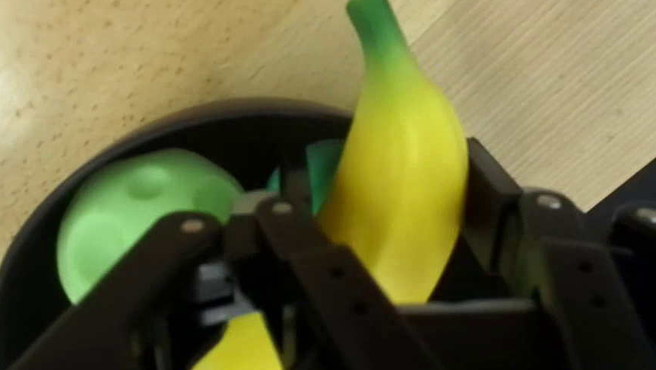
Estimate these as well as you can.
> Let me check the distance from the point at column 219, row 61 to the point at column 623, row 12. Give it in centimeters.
16.4 centimeters
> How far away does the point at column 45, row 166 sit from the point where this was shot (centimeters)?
22.5 centimeters
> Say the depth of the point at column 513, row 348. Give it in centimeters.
8.9 centimeters
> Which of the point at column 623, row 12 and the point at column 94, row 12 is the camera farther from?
The point at column 623, row 12
